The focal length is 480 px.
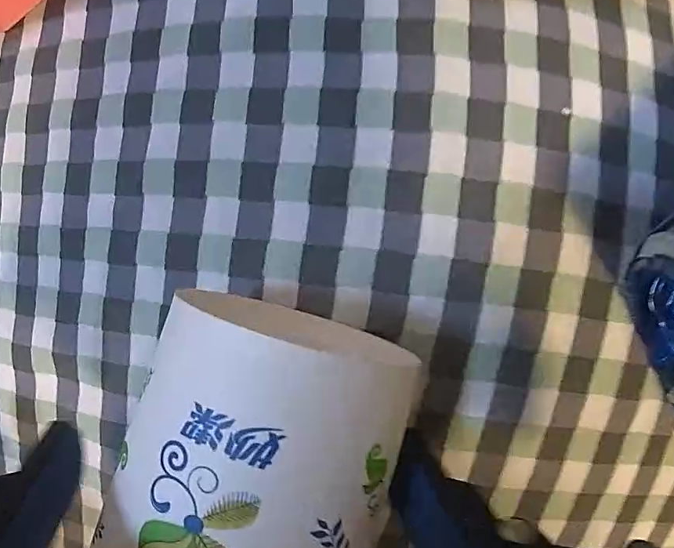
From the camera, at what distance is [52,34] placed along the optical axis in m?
0.122

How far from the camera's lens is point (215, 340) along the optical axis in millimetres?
76

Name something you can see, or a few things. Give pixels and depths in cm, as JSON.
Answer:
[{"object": "white paper cup", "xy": [251, 505], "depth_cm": 7.1}]

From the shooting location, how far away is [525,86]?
111 mm

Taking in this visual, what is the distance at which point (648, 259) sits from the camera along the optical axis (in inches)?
3.49

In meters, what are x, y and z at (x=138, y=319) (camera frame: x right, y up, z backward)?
(-0.057, -0.013, -0.130)

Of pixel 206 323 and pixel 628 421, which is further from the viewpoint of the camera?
pixel 628 421

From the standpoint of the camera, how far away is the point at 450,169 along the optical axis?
116mm

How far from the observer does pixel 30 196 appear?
0.129 meters

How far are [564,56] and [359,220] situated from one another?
0.238 feet

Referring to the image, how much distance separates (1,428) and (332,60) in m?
0.169

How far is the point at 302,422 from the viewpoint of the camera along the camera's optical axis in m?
0.074

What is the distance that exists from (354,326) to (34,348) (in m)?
0.104

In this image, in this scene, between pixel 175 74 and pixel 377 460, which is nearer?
pixel 377 460

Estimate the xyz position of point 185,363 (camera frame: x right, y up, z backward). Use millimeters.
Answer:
(-25, -15, -78)

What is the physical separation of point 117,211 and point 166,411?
0.240 ft

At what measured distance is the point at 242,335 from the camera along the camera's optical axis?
0.245 ft
